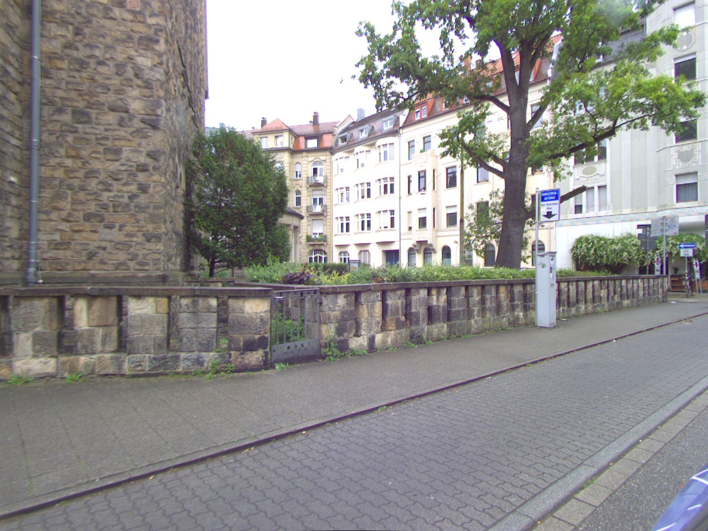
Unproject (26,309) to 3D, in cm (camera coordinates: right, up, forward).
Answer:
(-383, -49, 514)

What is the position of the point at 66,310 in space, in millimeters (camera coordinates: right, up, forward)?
(-3564, -535, 5451)

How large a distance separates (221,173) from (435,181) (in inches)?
1316

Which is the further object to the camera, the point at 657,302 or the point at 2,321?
the point at 657,302

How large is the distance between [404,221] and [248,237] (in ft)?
114

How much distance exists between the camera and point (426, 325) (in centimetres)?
816

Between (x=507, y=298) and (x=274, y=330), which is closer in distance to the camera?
(x=274, y=330)

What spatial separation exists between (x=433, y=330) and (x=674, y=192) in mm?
27500

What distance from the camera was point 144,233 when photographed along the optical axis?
8473mm

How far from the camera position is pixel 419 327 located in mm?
7994

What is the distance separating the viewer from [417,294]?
800 cm

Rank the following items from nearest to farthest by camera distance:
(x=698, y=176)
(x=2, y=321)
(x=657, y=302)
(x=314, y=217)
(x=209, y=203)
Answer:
(x=2, y=321), (x=209, y=203), (x=657, y=302), (x=698, y=176), (x=314, y=217)

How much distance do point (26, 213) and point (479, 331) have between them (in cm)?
895

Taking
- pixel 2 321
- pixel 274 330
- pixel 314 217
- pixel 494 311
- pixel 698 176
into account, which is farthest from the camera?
pixel 314 217

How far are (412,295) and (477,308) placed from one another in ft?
6.69

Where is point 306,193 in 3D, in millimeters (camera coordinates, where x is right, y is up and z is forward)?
(-6056, 8943, 56472)

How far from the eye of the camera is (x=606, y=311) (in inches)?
543

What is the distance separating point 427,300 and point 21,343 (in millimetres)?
6062

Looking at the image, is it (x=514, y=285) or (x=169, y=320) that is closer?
(x=169, y=320)

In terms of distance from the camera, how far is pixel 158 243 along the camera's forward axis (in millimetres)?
8491

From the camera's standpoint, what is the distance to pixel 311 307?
22.0 ft

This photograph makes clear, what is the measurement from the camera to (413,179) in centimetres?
4412

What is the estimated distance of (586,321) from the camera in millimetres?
11284
